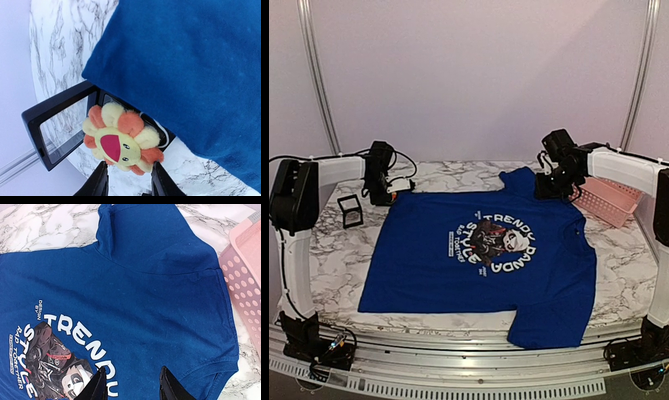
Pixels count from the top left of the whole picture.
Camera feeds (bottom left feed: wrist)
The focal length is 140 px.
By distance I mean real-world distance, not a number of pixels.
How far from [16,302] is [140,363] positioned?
0.27m

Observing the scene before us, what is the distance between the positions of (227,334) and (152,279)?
137 mm

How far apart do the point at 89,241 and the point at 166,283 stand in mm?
149

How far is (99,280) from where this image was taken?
0.20 metres

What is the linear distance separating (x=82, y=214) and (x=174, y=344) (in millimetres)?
289

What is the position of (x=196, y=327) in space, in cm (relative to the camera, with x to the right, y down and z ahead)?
(9.0, 3.6, 17.7)

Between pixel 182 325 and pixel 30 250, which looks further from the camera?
pixel 30 250

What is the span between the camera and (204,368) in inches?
6.52

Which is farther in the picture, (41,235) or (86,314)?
(41,235)

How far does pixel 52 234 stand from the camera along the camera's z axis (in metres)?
0.23

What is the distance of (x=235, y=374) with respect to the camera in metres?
0.16

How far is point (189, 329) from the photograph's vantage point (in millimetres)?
178

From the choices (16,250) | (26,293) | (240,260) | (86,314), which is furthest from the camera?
(16,250)

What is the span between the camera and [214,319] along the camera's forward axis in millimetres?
174

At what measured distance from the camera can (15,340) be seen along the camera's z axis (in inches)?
8.32

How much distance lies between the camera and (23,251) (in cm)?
24.1

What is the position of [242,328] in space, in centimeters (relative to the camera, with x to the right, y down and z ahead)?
(18.1, 4.4, 17.3)
